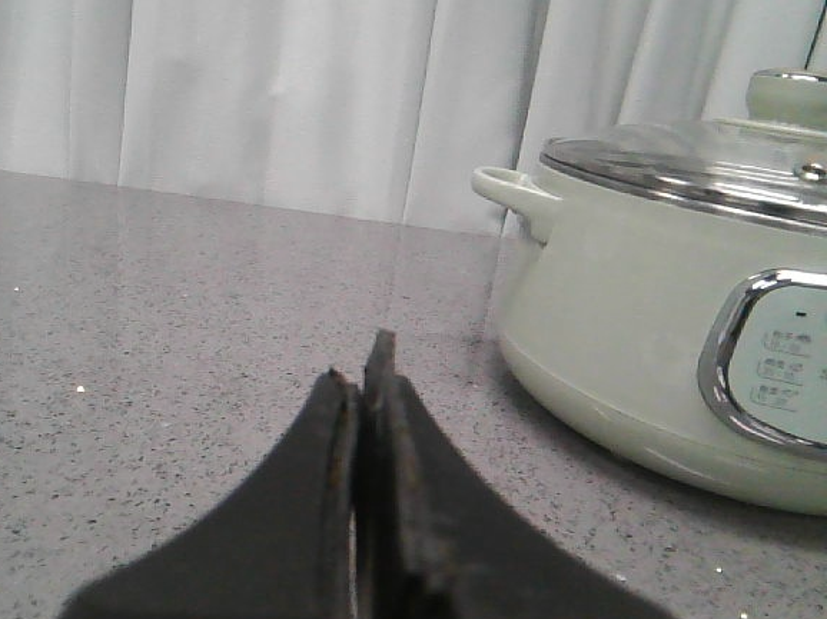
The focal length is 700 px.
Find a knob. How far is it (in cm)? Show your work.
Position in the image: (787, 95)
Edges: (784, 122), (793, 70)
Size in pixels = √((793 − 784)² + (122 − 70)²) = 53 px
Physical size ≈ 2.5 cm
Distance from the camera = focal length × physical size / size in pixels = 700 × 2.5 / 53 = 33.0 cm
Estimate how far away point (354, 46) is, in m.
0.739
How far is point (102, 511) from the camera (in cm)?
26.1
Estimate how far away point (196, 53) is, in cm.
73.7
